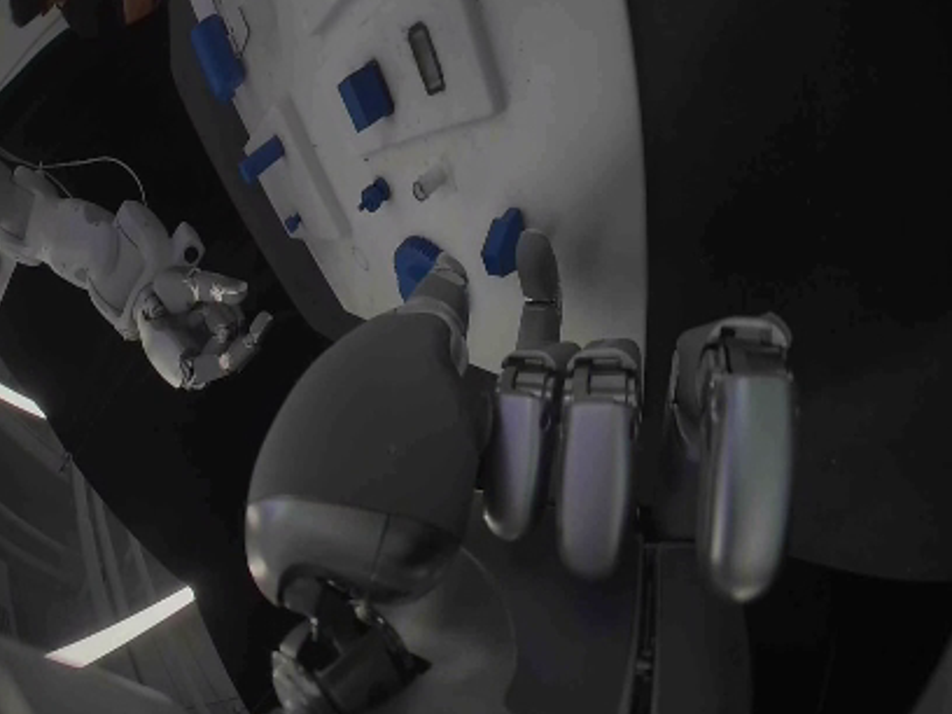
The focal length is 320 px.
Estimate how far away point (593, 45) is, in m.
0.084
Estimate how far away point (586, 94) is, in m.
0.096
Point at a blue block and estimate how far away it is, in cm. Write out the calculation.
Location: (365, 94)
Edges: (356, 71), (376, 120)
Size in pixels = sqrt((376 - 356)**2 + (120 - 71)**2) = 53 px
Physical size ~ 2.2 cm
Distance from the camera = focal length * physical size / size in pixels = 320 * 2.2 / 53 = 13.3 cm
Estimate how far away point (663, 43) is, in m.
0.074
